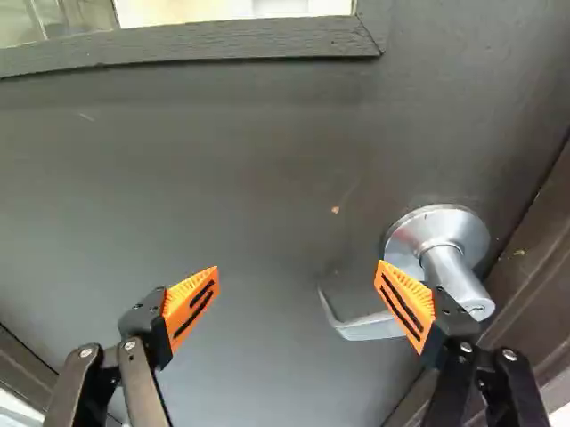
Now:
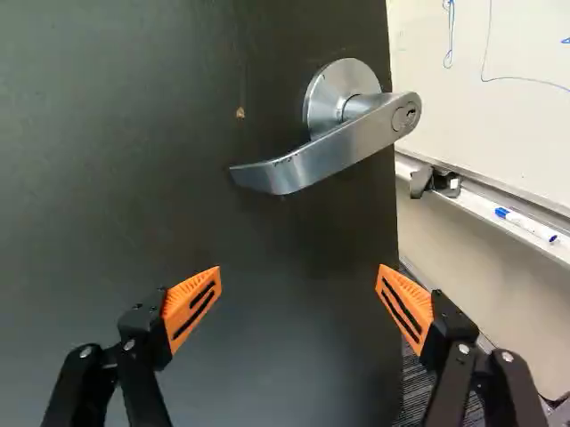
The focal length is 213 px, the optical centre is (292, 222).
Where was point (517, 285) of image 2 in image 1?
hidden
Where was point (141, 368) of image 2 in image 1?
on the gripper
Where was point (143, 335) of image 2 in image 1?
on the gripper
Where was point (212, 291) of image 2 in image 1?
on the gripper
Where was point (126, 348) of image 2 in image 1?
on the gripper
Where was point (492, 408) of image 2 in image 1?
on the gripper
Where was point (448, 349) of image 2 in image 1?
on the gripper
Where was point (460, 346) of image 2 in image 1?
on the gripper
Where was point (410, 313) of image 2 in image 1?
on the gripper
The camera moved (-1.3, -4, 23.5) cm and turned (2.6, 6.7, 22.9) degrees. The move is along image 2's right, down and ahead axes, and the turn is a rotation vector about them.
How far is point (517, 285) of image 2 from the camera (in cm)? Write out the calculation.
Match in image 1: hidden, so can't triangulate
Depth by eye: about 60.5 cm
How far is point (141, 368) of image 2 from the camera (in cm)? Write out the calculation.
Match in image 1: it moves with the camera, so can't triangulate
Depth by eye: about 9.3 cm
